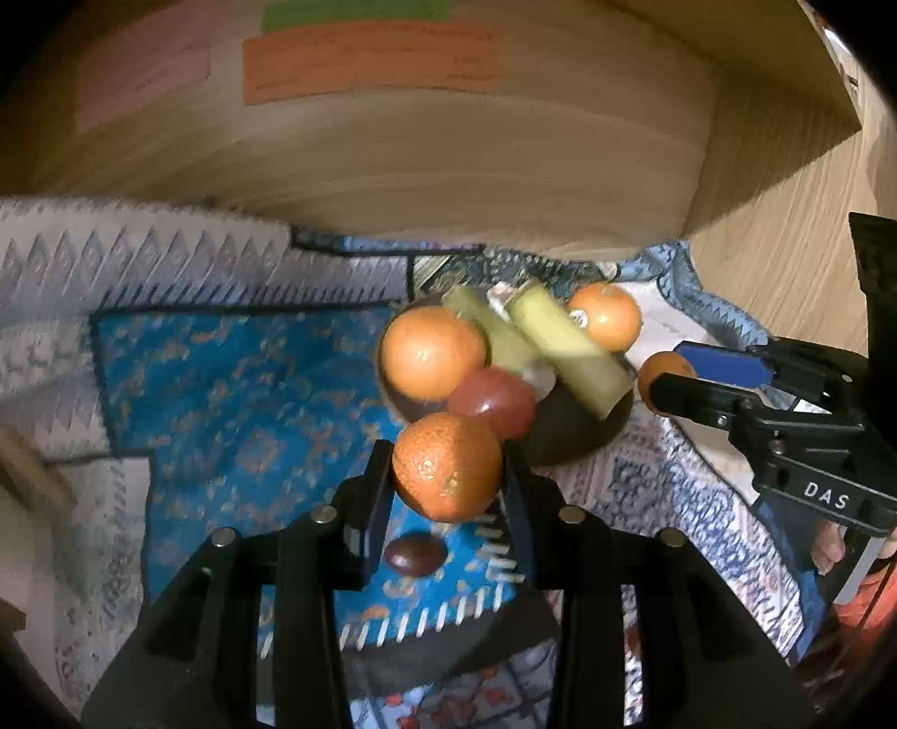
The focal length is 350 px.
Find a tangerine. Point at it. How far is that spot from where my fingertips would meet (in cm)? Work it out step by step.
Where the fingertips would meet: pixel (447, 451), depth ~ 13.1 cm
Tangerine: pixel (445, 467), depth ~ 9.4 cm
Ahead = object depth - fingertip depth = 9.4 - 13.1 = -3.7 cm
Right of the fingertips ~ 0.0 cm
Down from the fingertips ~ -0.5 cm
Distance = sqrt(ahead**2 + right**2 + down**2) = sqrt((-3.7)**2 + 0.0**2 + (-0.5)**2) = 3.7 cm
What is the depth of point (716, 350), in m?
0.138
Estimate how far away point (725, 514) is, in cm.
16.6
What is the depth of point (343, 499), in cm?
7.8
